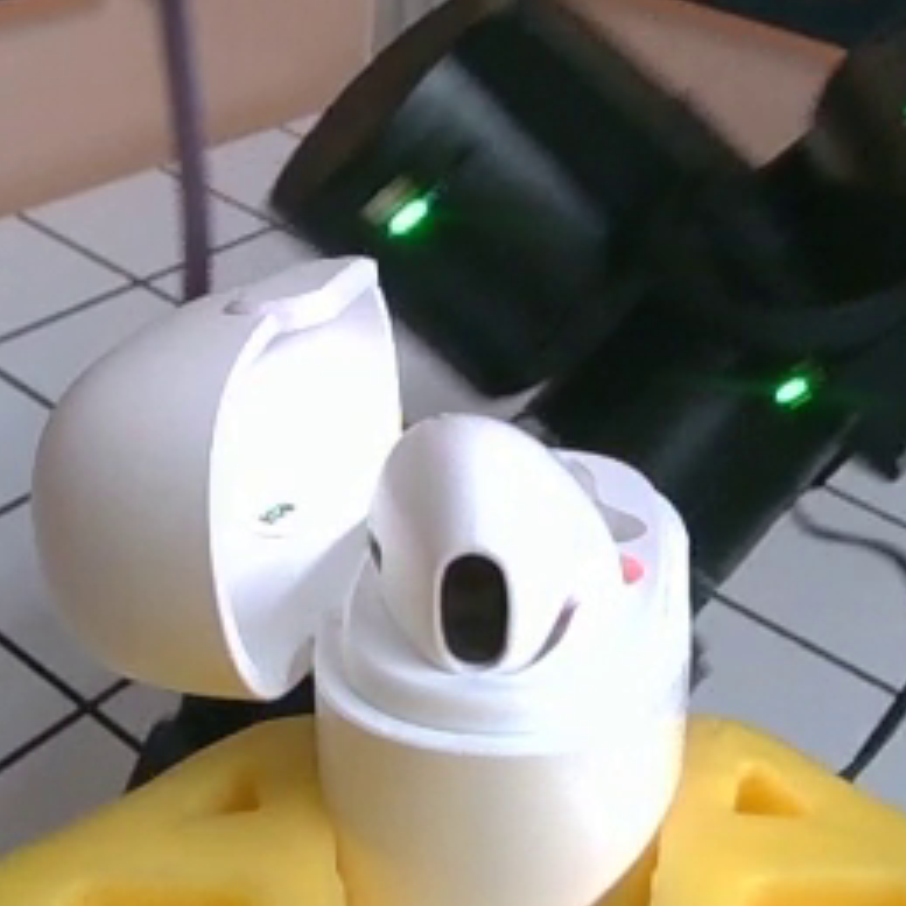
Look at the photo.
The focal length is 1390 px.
Q1. Moving the lid away from the photo's centre by pulling: which side is the puller on, right or left?
A1. left

Q2. If the image were cropped to keep only x < width / 2, would the lid be cut out?
A2. no

